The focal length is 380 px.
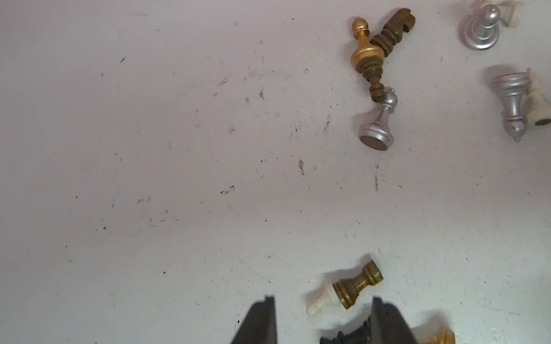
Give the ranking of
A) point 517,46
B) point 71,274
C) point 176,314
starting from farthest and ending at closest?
point 71,274 > point 176,314 > point 517,46

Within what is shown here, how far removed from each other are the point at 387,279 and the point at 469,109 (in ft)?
0.408

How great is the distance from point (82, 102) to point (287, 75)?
0.185m

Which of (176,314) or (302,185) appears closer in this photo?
(302,185)

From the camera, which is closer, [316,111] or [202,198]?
[316,111]

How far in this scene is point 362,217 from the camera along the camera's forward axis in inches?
10.76

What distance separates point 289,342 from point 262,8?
23.8 centimetres

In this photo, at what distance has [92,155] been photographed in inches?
13.50

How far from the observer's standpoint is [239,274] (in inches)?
11.68

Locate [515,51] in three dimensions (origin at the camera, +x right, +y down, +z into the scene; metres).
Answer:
(0.172, -0.080, 0.249)

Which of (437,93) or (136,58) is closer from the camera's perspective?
(437,93)

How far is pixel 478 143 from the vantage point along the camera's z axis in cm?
25.3

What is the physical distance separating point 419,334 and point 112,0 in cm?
35.9

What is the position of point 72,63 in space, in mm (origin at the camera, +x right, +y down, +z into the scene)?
(-180, -94, 359)

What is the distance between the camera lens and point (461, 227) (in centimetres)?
25.3

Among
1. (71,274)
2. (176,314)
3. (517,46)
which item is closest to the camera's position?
(517,46)

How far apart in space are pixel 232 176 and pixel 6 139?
218 millimetres

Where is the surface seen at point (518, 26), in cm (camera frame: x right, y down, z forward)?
(17.7, -9.8, 24.9)

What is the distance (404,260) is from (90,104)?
28.5 centimetres

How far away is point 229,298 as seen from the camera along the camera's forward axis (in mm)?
297

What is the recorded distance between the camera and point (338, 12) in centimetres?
29.0

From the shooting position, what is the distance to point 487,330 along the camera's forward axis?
245 mm

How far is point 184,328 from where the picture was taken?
0.306 metres
